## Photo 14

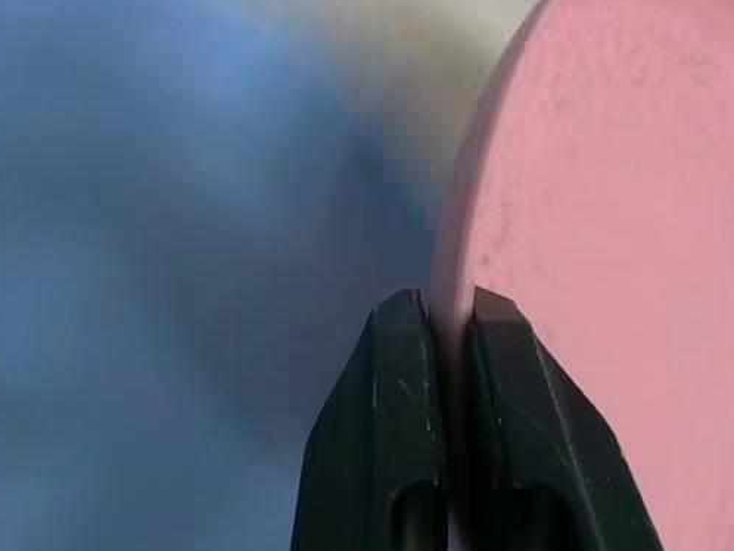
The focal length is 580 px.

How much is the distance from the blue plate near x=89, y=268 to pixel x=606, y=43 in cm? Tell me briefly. Roughly 13.2 centimetres.
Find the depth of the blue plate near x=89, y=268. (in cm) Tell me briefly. Its depth is about 13.2 centimetres.
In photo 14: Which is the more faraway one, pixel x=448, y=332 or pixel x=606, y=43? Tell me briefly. pixel x=606, y=43
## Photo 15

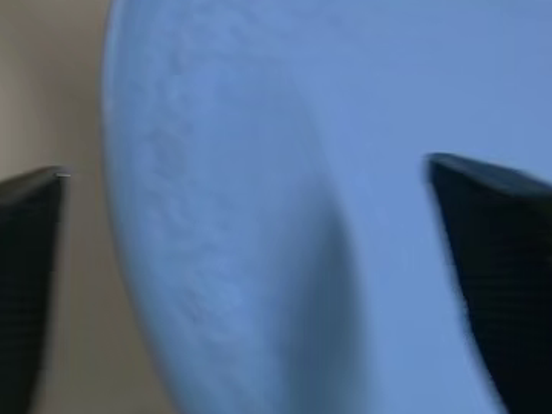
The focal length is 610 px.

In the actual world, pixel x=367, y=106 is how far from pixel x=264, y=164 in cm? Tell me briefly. I'd say 3.1 centimetres.
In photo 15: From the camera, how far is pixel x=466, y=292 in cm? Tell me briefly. 9.9 centimetres, roughly.
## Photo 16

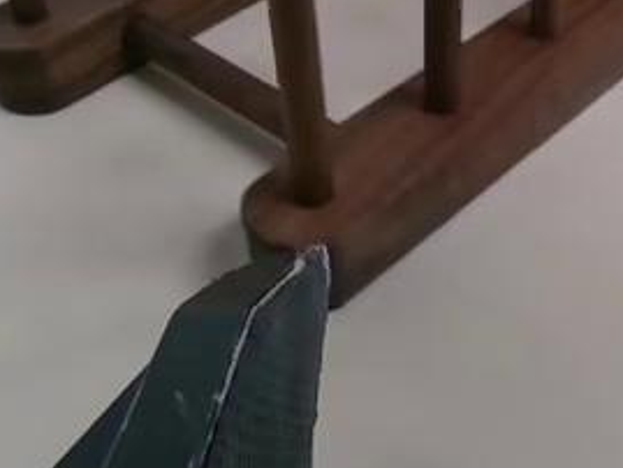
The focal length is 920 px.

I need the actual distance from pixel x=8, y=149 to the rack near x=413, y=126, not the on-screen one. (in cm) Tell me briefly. ~9.3 centimetres
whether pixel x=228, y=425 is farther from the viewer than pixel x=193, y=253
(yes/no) No.
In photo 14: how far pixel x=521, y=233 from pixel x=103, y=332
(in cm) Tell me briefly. Just about 9.2 centimetres.
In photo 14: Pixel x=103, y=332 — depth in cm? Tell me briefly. The camera is 12.8 centimetres from pixel x=103, y=332.
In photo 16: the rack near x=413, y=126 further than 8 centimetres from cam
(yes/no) Yes.
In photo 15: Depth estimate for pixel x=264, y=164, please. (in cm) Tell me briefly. Roughly 11.8 centimetres from the viewpoint.
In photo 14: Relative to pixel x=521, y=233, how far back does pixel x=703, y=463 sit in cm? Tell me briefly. Just about 3.8 centimetres.
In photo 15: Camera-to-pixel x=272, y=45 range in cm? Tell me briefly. That's 13.1 centimetres.
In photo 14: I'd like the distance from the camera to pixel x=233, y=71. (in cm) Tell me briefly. Roughly 15.4 centimetres.
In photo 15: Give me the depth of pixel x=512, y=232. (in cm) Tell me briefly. Roughly 8.5 centimetres from the viewpoint.
